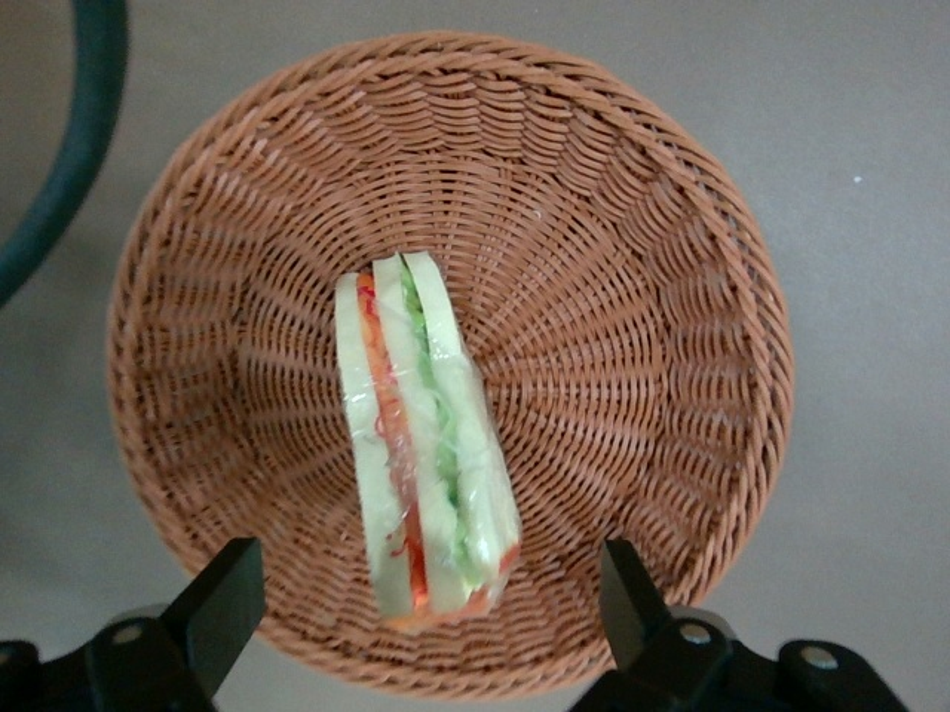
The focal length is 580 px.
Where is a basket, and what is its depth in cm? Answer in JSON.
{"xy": [653, 252], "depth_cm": 25.9}
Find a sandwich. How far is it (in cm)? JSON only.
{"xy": [426, 442], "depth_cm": 20.5}
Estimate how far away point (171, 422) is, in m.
0.272
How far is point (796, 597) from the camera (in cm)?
31.1
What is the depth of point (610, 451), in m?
0.281
